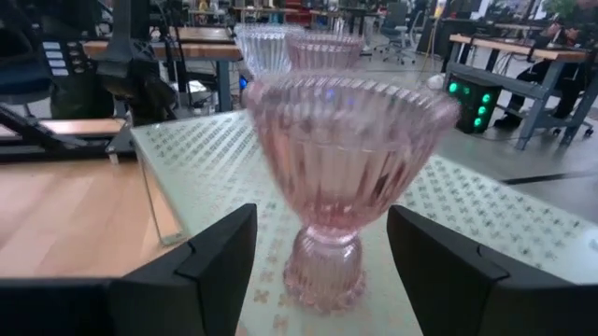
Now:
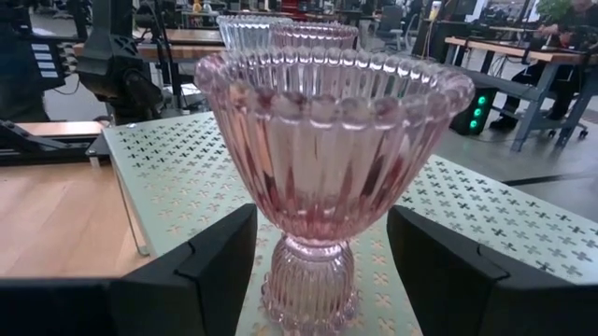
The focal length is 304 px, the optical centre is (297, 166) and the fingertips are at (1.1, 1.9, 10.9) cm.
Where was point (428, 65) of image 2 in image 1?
[424, 89]
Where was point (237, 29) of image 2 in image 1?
[254, 39]
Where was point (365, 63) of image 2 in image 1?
[371, 84]
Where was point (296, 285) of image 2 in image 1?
[315, 267]
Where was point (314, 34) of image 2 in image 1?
[325, 46]
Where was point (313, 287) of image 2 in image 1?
[329, 269]
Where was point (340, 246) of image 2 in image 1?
[353, 236]
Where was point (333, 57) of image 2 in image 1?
[344, 80]
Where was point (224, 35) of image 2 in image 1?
[241, 44]
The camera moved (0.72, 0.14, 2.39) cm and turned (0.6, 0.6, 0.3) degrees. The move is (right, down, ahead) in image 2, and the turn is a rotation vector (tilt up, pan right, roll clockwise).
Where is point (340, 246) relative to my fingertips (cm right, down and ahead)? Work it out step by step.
In image 1: (353, 236)
Lens distortion: small
With the camera's turn undone = (353, 236) rotated by (-0.6, -0.6, -0.3) degrees = (350, 239)
Disparity in x = 350 - 340 = 10 px
Pixels from centre = 350 - 297 = 53 px
Depth = (focal length * move right - pixels from centre * move ahead) / disparity = (304 * 0.72 - 53 * 2.39) / 10 = (218.88 - 126.67) / 10 = 92.21 / 10 = 9.2 cm
Right of the camera = (x - centre x) * depth / focal length = (340 - 297) * 9.2 / 304 = 1.3 cm
Down from the camera = (y - centre y) * depth / focal length = (246 - 166) * 9.2 / 304 = 2.4 cm
Offset = (right, down, depth) - fingertips = (1.3, 2.4, 9.2) - (1.1, 1.9, 10.9) = (0.2, 0.5, -1.7) cm
Is that point where the fingertips would close? yes
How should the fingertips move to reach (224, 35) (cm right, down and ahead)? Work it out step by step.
In image 1: (241, 44)
Lens distortion: small
With the camera's turn undone = (241, 44) rotated by (-0.6, -0.6, -0.3) degrees = (237, 48)
Disparity in x = 237 - 224 = 13 px
Pixels from centre = 237 - 297 = -60 px
Depth = (focal length * move right - pixels from centre * move ahead) / disparity = (304 * 0.72 - (-60) * 2.39) / 13 = (218.88 - (-143.4)) / 13 = 362.28 / 13 = 27.9 cm
Right of the camera = (x - centre x) * depth / focal length = (224 - 297) * 27.9 / 304 = -6.7 cm
Down from the camera = (y - centre y) * depth / focal length = (35 - 166) * 27.9 / 304 = -12.0 cm
Offset = (right, down, depth) - fingertips = (-6.7, -12.0, 27.9) - (1.1, 1.9, 10.9) = (-7.8, -13.9, 17.0) cm
Is that point where the fingertips would close? no
